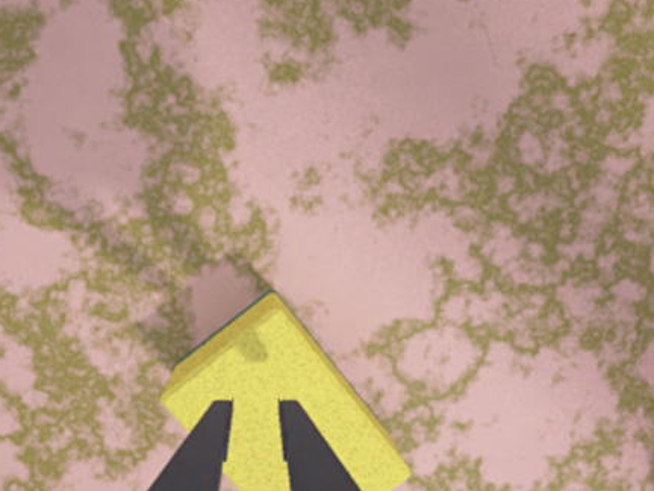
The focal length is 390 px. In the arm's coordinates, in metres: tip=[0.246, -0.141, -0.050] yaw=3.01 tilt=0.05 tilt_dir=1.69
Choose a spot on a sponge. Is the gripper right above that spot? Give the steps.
Sponge: pixel (256, 385)
Spot straight below the gripper: (255, 381)
Error right in the image ≈ 0.000 m
Error up in the image ≈ -0.002 m
Image right, in the arm's axes = (cos(yaw), sin(yaw)) = (cos(3.01), sin(3.01)) = (-0.991, 0.131)
Image up, in the arm's axes = (-sin(yaw), cos(yaw)) = (-0.131, -0.991)
Move = error right · image right + error up · image up = 0.000 · (-0.991, 0.131) + (-0.002) · (-0.131, -0.991) = (0.000, 0.002) m
New position = tip + move = (0.246, -0.141) + (0.000, 0.002) = (0.246, -0.139) m
Distance to move = √(0.000² + 0.002²) = 0.002 m
Lined up (within 0.02 m)? 0.002 < 0.02, so yes
